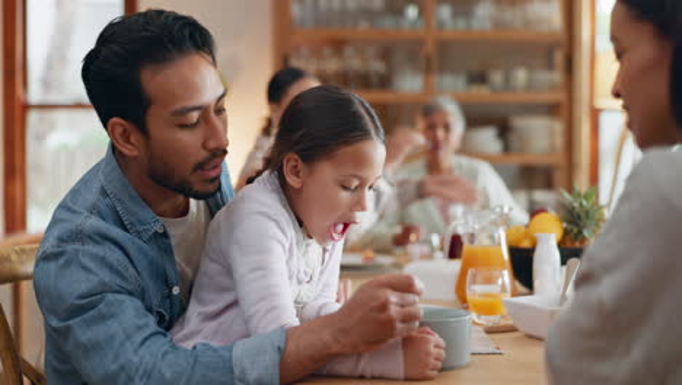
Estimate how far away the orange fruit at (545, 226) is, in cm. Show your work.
Edges: (527, 226), (563, 226)
Real span parallel to the image plane ≈ 8.7 cm
Span in pixels = 563 - 527 = 36 px
Focal length ≈ 900 px
Distance from the camera = focal length × real span / span in pixels = 900 × 8.7 / 36 = 217.5 cm
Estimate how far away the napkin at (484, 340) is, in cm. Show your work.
Edges: (470, 351), (502, 351)
Real span parallel to the image plane ≈ 5.4 cm
Span in pixels = 502 - 470 = 32 px
Distance from the camera = focal length × real span / span in pixels = 900 × 5.4 / 32 = 151.9 cm
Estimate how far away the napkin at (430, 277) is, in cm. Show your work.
Edges: (403, 269), (459, 269)
Real span parallel to the image plane ≈ 13.8 cm
Span in pixels = 459 - 403 = 56 px
Distance from the camera = focal length × real span / span in pixels = 900 × 13.8 / 56 = 221.8 cm
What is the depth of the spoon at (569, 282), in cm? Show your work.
Edges: (575, 258), (560, 306)
Real span parallel to the image plane ≈ 9.4 cm
Span in pixels = √((575 - 560)² + (306 - 258)²) = 50 px
Distance from the camera = focal length × real span / span in pixels = 900 × 9.4 / 50 = 169.2 cm
